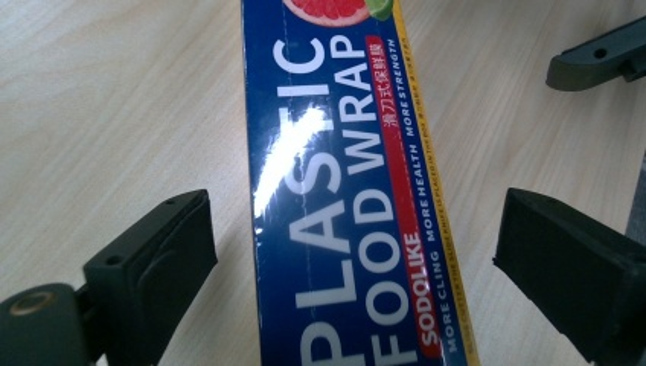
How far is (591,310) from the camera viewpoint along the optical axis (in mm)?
63

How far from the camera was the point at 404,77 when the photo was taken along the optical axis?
95 mm

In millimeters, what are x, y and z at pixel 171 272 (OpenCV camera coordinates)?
(-33, 19, 71)

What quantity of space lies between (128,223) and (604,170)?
0.728 ft

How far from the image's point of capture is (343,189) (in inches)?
3.24

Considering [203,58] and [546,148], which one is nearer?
[203,58]

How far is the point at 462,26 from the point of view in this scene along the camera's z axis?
176 mm

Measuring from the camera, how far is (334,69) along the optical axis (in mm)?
91

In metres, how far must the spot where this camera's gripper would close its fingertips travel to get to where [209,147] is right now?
0.062

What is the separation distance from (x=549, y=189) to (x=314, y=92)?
13.5cm

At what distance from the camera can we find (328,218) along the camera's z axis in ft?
0.263

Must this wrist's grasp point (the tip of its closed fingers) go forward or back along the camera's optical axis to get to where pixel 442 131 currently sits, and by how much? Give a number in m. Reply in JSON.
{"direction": "forward", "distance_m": 0.042}

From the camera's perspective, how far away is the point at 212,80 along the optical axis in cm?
14.0

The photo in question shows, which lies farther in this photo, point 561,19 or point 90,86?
point 561,19

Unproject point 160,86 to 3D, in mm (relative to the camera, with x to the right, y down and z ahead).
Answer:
(-67, -40, 135)

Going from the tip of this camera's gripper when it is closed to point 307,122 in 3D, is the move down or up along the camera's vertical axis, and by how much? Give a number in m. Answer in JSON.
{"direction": "up", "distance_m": 0.023}

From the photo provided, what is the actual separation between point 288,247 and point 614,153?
0.628 feet

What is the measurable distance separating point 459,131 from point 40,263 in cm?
17.4

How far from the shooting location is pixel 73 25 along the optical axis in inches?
5.30

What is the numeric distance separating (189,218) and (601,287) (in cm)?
8.6

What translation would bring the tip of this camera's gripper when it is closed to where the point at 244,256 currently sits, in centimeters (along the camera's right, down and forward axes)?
(-3.9, 2.0, 1.0)

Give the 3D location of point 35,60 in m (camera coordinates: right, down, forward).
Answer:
(-0.112, -0.048, 0.128)

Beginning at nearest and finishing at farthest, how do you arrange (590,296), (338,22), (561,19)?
(590,296), (338,22), (561,19)

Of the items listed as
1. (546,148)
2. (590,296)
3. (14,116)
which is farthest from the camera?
(546,148)

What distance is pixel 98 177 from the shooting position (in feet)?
0.396

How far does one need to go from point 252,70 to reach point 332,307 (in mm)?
64

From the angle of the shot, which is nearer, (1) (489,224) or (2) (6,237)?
(2) (6,237)
